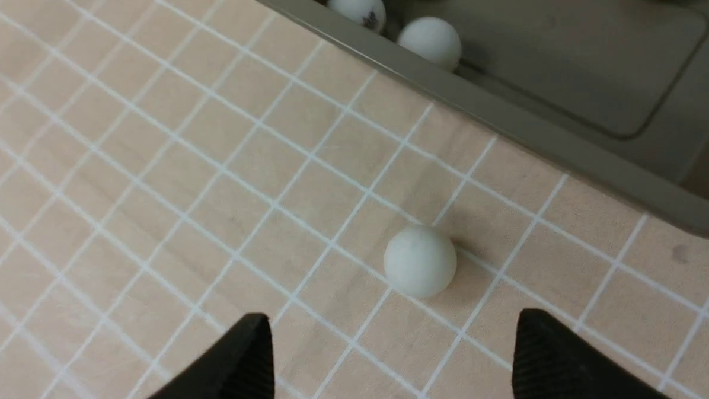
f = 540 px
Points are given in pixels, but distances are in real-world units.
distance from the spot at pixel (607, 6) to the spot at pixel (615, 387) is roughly 12.9 inches
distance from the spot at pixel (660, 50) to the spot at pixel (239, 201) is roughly 11.0 inches
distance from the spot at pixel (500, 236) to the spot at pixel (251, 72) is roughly 8.3 inches
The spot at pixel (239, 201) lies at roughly 14.1 inches from the camera.
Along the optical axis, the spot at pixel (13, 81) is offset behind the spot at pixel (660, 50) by 4.5 inches.
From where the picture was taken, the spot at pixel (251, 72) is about 15.4 inches away.
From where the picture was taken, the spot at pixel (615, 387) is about 3.2 inches away.
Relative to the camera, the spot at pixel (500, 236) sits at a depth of 12.2 inches.
